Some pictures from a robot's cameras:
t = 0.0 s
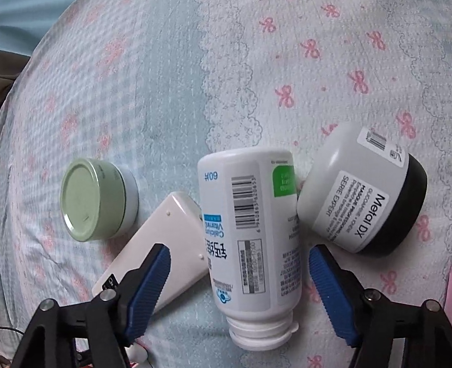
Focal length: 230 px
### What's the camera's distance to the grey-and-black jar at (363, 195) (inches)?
Around 2.9 inches.

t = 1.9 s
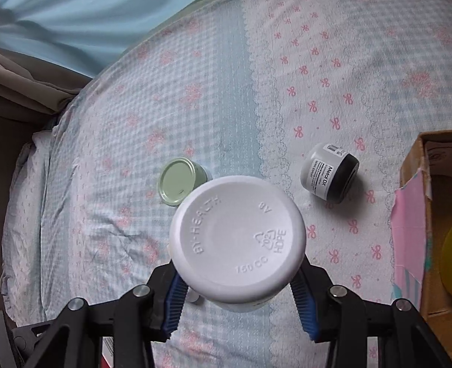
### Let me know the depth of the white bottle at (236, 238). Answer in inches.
Around 3.2 inches.

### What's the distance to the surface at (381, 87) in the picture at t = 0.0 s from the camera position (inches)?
Around 4.2 inches.

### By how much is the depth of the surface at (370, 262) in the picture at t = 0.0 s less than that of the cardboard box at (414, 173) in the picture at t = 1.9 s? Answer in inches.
1.0 inches.

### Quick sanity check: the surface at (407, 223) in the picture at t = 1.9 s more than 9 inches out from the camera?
No.

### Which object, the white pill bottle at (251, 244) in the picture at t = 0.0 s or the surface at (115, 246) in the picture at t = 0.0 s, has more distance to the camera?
The surface at (115, 246) in the picture at t = 0.0 s.

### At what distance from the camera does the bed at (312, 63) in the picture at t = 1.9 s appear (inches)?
Around 10.8 inches.

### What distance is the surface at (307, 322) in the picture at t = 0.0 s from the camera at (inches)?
Around 4.8 inches.

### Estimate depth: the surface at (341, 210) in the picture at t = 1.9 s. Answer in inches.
Around 9.0 inches.

